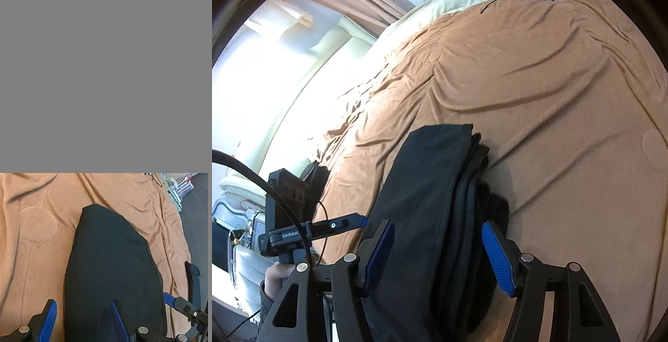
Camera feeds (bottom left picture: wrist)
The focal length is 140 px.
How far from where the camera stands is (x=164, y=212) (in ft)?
1.716

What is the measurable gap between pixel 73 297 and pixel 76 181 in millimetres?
193

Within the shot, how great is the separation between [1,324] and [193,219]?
5.949 feet

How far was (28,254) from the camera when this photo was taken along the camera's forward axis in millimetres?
127

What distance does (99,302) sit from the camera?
0.453ft

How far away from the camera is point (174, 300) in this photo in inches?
9.76

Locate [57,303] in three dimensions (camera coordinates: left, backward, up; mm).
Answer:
(47, -133, -47)

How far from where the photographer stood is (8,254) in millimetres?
107

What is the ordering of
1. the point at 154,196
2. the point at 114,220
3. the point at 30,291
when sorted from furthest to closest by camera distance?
1. the point at 154,196
2. the point at 114,220
3. the point at 30,291

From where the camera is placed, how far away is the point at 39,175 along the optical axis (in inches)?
6.32

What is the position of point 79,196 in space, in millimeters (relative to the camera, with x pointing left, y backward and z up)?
(37, -207, 98)

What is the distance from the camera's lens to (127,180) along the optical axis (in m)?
0.372

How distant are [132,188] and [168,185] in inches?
49.19

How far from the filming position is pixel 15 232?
0.119 m

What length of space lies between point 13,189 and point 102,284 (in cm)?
15.2

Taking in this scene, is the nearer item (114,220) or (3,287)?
(3,287)

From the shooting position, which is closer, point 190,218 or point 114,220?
point 114,220

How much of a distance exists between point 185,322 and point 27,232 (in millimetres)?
570

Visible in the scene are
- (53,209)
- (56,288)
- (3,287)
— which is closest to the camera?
(3,287)

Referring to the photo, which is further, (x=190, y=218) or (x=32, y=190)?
(x=190, y=218)

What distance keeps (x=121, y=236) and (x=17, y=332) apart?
174mm

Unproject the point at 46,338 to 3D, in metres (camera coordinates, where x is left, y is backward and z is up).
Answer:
(0.033, -0.069, -0.049)

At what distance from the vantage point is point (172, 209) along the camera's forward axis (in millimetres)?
606
